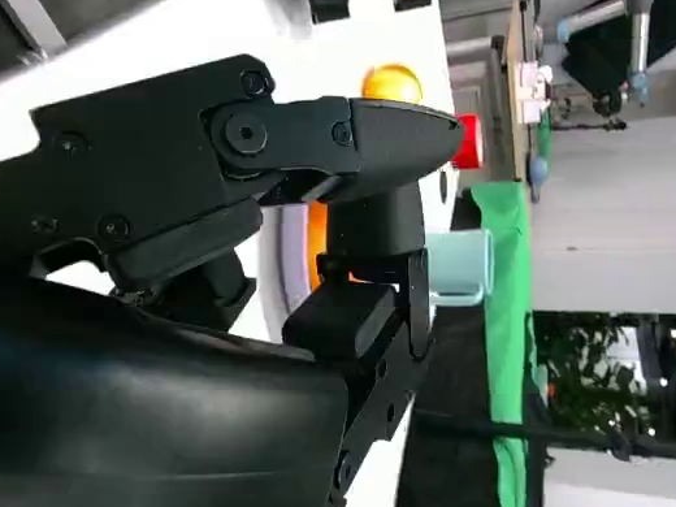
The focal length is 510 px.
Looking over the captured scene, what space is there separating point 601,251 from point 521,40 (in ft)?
3.672

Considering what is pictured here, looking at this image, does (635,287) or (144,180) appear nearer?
(144,180)

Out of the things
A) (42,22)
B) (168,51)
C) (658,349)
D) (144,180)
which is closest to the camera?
(144,180)

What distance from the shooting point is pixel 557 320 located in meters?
4.258

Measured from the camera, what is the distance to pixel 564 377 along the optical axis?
13.360ft

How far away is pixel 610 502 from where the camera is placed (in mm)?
2026

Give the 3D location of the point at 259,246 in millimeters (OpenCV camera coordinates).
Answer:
(-46, -4, 302)

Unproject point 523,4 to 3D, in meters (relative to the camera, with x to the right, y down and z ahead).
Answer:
(0.769, -1.036, 2.112)

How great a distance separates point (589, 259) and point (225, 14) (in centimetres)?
263.9

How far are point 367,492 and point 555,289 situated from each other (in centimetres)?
251.4

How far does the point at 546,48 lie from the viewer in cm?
254.0

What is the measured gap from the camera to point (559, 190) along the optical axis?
2835 millimetres

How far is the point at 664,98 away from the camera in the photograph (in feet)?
10.160

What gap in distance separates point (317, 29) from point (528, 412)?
109.5 centimetres

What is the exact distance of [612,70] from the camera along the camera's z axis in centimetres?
235.0

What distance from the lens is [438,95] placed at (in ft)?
2.564

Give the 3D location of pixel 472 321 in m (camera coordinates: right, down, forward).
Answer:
(0.263, 0.134, 0.987)

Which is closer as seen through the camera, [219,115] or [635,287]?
[219,115]

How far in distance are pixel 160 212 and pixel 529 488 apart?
1.222 m

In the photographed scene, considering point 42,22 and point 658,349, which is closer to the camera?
point 42,22

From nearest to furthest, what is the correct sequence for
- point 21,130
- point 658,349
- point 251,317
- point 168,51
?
point 21,130 → point 168,51 → point 251,317 → point 658,349

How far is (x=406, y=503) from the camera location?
0.782 meters

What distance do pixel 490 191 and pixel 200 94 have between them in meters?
1.227
